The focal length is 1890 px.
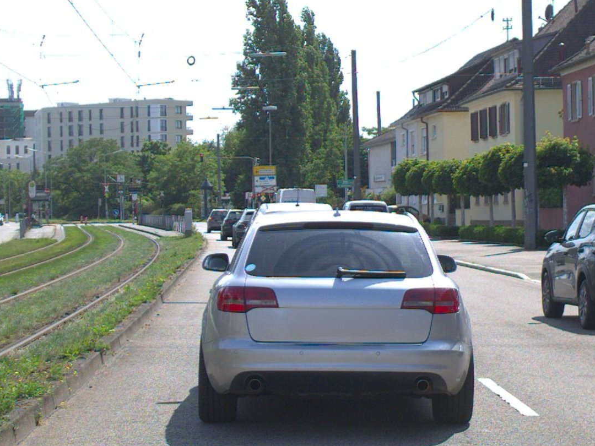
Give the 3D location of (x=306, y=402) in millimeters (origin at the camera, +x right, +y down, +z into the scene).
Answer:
(54, 1107, 11684)

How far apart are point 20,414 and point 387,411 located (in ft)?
7.63

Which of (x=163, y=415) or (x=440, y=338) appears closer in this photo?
(x=440, y=338)

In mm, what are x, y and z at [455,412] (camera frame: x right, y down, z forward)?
(1046, 1241, 12448)

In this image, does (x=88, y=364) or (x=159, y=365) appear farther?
(x=159, y=365)

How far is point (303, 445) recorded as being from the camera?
470 inches

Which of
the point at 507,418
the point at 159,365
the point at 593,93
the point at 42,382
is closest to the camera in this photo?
the point at 507,418

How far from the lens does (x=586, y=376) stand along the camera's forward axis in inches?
672

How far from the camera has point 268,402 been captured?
11842mm

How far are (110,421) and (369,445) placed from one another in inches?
85.0

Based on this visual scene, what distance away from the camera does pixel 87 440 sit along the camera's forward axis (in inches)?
478

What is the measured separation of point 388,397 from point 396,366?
220 mm

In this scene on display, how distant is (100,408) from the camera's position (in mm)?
14002

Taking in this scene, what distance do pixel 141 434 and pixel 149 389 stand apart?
124 inches

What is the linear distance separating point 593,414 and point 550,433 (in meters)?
1.27

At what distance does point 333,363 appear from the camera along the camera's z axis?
1147cm

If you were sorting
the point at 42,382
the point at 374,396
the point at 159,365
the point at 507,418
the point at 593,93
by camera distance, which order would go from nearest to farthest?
the point at 374,396 → the point at 507,418 → the point at 42,382 → the point at 159,365 → the point at 593,93

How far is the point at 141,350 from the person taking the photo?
19.4m

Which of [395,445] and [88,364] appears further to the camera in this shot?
[88,364]

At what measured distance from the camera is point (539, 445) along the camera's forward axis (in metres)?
12.0

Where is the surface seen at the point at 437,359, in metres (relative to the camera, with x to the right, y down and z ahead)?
(0.86, 0.83, 11.57)

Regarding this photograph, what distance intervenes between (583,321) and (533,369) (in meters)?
7.44

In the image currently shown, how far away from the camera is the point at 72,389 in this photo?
13.5 meters
